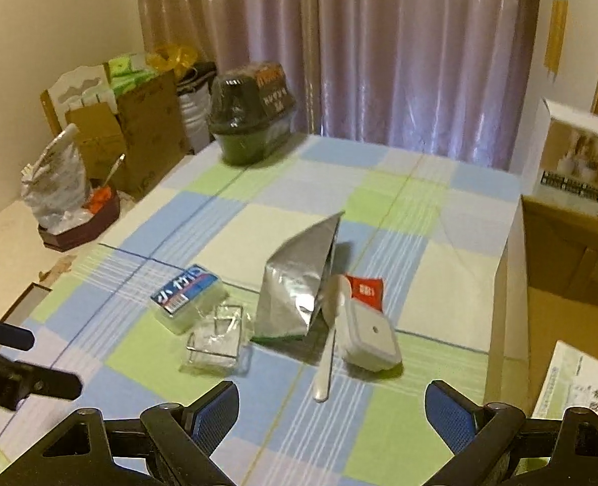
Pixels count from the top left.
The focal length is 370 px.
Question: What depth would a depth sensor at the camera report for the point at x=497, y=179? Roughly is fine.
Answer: 0.62m

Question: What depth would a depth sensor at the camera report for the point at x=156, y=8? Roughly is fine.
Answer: 1.52m

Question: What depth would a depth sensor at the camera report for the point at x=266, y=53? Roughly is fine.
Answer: 1.44m

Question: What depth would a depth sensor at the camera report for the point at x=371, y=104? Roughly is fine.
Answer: 1.45m

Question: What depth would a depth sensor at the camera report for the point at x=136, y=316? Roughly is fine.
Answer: 0.42m

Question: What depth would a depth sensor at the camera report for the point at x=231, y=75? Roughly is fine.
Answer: 0.61m

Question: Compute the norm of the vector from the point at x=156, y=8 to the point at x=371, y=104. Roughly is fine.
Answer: 1.17m

